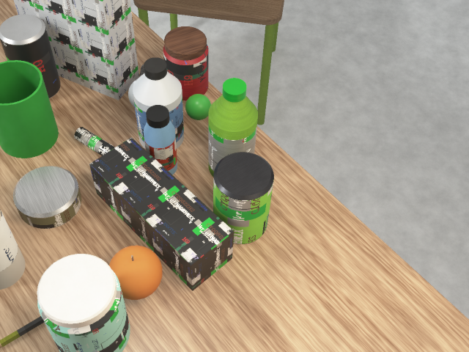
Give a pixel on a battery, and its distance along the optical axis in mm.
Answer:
(92, 141), 876 mm

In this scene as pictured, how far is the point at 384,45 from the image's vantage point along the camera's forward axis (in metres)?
2.371

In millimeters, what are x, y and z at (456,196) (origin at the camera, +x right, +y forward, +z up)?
(713, 1943, -65)

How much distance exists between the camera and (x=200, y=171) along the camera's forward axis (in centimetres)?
87.4

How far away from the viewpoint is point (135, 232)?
805mm

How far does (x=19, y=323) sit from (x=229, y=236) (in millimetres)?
273

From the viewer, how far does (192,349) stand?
0.716 meters

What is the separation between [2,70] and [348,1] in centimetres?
195.1

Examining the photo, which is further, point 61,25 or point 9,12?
point 9,12

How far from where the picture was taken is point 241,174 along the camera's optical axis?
2.416ft

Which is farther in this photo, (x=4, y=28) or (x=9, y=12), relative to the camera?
(x=9, y=12)

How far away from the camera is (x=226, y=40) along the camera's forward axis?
2.354 m

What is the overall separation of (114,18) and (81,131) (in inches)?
6.65

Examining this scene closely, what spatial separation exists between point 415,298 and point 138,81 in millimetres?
460

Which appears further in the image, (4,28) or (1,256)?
(4,28)

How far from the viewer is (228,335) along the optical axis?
0.728 meters

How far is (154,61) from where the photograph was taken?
2.631ft

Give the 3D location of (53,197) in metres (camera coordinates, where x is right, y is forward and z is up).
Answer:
(-0.238, 0.796, -0.028)

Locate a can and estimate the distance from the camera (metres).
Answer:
(31, 47), 0.858 metres
